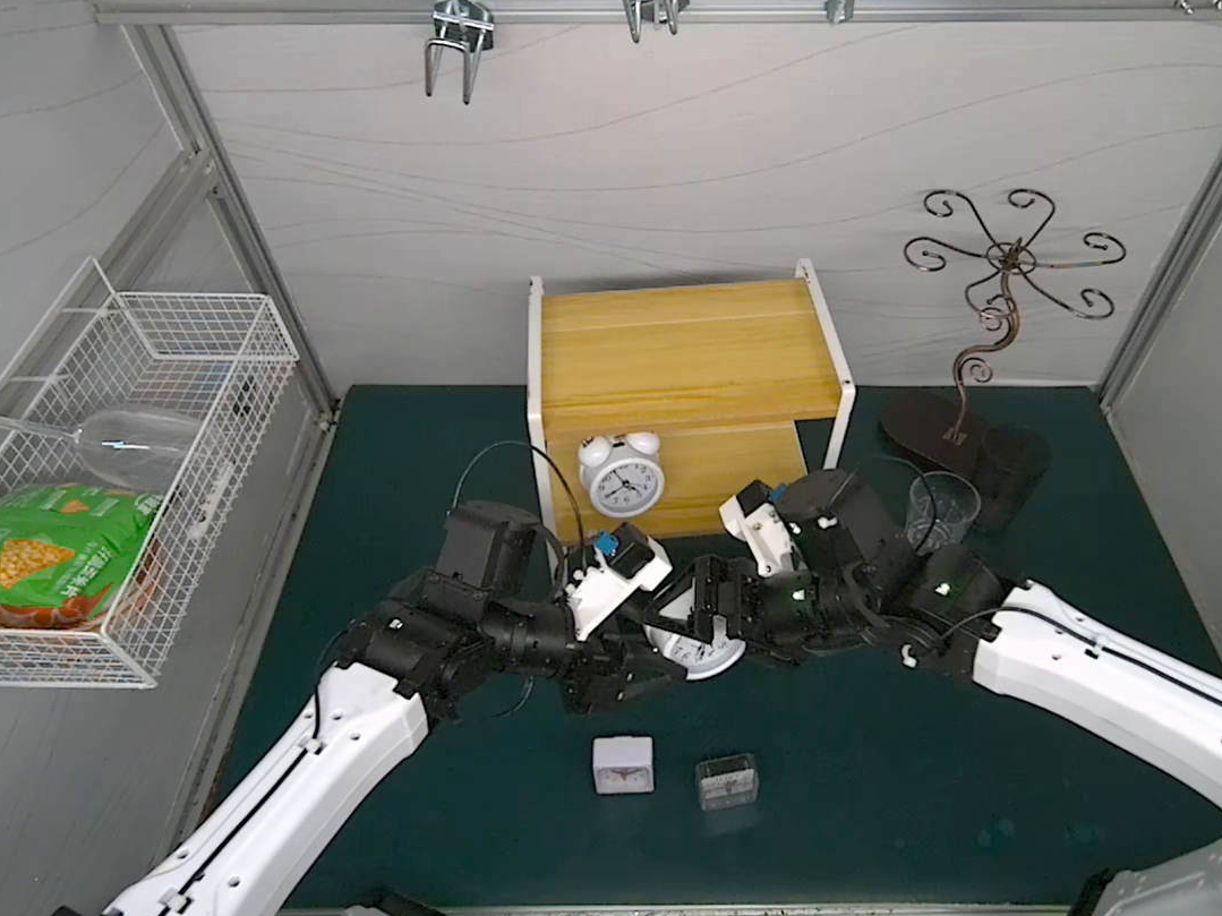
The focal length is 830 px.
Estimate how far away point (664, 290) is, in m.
0.878
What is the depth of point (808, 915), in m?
0.817
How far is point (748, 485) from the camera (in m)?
0.720
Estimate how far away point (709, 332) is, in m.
0.837
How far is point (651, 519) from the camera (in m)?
0.875
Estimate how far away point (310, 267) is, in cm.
108.2
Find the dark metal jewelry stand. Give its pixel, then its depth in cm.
(1003, 465), 100.6 cm
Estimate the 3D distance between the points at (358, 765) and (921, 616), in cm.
35.5
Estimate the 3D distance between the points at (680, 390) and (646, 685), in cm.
27.4
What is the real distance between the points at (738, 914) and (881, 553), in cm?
45.8
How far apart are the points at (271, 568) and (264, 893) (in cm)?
74.5
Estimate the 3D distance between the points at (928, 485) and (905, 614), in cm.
53.2
